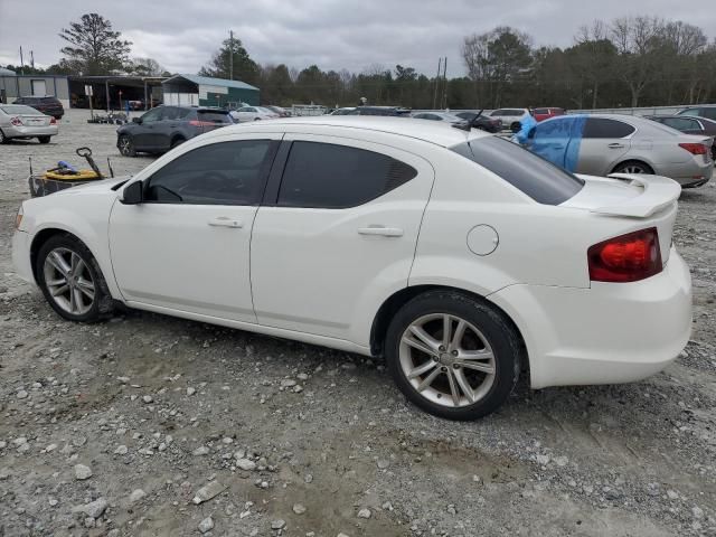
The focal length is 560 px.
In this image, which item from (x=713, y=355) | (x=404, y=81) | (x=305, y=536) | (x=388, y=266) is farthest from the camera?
(x=404, y=81)

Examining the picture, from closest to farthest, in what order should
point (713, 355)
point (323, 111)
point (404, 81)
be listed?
point (713, 355)
point (323, 111)
point (404, 81)

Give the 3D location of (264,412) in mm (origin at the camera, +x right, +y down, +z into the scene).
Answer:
(-535, 823, 3234)

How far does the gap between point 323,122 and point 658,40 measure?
63.7m

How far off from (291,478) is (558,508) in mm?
1220

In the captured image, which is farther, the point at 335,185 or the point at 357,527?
the point at 335,185

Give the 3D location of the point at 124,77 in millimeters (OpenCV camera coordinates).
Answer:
(-21801, -17828, 52781)

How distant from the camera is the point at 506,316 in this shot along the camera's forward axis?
2.85 meters

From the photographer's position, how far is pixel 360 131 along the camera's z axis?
128 inches

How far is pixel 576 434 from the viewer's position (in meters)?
3.02

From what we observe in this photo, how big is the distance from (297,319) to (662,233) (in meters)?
2.04

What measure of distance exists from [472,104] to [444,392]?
6499cm

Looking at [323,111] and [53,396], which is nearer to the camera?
[53,396]

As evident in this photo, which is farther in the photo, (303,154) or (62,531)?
(303,154)

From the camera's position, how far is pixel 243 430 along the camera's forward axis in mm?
3066

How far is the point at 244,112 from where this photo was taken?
33656mm

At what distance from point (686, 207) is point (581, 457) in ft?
28.5

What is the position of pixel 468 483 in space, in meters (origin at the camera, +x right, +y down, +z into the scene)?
(0.52, 1.01, 2.64)

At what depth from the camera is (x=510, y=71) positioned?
6362cm

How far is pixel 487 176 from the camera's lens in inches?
114

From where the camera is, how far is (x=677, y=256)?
3248 mm

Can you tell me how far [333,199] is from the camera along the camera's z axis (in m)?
3.21

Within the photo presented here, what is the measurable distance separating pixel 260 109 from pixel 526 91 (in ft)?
119
